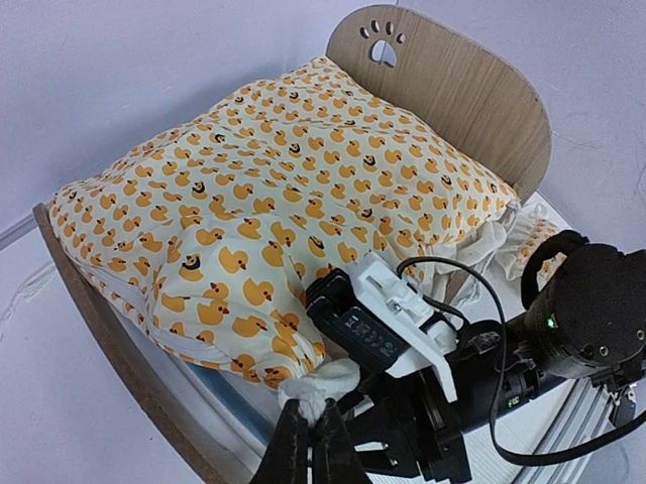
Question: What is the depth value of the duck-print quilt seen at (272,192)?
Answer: approx. 11.7 in

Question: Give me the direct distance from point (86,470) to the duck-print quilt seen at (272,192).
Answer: approx. 14.9 in

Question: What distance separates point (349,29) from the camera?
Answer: approx. 17.8 in

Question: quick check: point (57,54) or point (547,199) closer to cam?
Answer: point (57,54)

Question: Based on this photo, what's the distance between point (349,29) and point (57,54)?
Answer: approx. 16.6 in

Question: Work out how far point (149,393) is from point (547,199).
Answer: approx. 29.6 in

